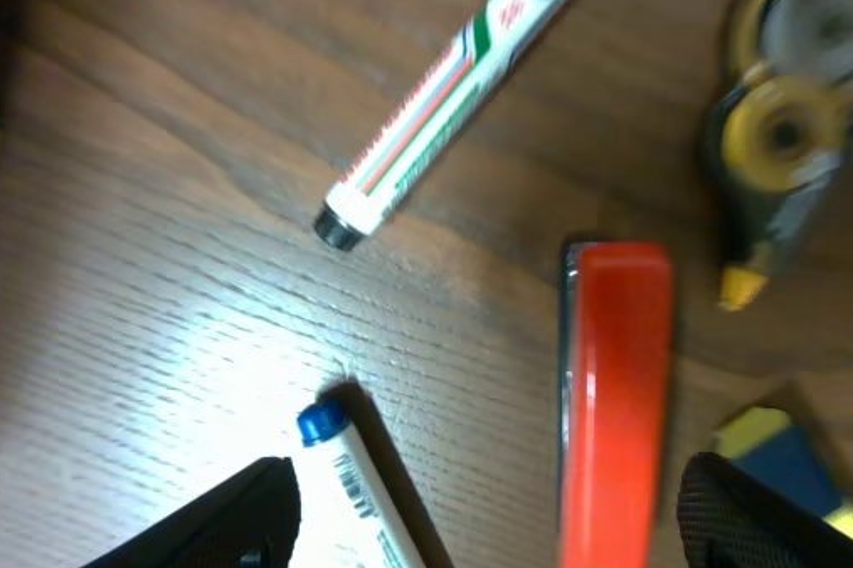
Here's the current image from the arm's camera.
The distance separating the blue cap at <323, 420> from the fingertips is 0.075 m.
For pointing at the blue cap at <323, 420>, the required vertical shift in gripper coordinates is down.
